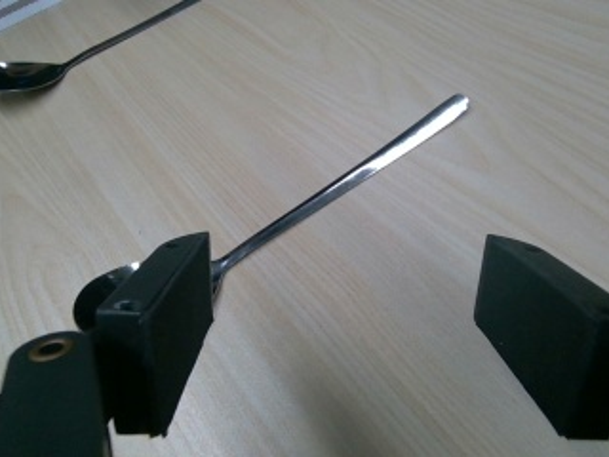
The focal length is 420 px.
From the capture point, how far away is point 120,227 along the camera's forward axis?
0.18m

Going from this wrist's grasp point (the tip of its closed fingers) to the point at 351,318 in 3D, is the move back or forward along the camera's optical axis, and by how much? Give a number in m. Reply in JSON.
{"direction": "forward", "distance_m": 0.037}

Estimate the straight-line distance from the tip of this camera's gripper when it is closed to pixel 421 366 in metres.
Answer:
0.06

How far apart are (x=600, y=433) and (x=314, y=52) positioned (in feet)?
0.68

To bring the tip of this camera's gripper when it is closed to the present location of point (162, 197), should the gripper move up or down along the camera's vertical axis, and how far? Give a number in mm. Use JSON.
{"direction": "up", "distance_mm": 21}

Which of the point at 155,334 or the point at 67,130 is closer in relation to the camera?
the point at 155,334

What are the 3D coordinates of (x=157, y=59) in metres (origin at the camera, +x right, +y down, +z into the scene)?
(-0.085, -0.098, 0.238)

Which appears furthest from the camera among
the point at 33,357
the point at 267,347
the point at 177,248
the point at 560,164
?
the point at 560,164

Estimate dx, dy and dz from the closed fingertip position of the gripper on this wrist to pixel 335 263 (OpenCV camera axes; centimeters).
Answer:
(0.4, 0.7, 4.8)

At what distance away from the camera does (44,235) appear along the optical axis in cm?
18.5

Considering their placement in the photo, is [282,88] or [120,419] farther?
[282,88]

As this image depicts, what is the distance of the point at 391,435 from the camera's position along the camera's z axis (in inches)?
5.08

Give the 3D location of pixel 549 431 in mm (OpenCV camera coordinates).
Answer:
(74, 61, 124)

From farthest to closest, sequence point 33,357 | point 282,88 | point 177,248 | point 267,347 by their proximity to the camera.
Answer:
point 282,88 > point 267,347 > point 177,248 > point 33,357

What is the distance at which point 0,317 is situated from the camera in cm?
16.6

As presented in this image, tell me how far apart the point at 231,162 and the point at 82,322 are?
9.3 cm

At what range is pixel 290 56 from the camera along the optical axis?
0.740 ft

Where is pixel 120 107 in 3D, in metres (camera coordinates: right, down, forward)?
(-0.099, -0.065, 0.221)

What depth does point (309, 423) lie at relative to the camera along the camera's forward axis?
0.438 feet

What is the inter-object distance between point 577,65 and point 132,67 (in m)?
0.23

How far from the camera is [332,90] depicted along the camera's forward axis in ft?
0.69

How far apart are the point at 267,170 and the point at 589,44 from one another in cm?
17.1

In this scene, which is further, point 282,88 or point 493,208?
point 282,88

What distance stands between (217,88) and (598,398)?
20.6cm

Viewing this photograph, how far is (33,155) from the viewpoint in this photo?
0.693ft

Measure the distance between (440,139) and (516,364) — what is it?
0.400 ft

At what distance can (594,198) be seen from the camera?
0.529ft
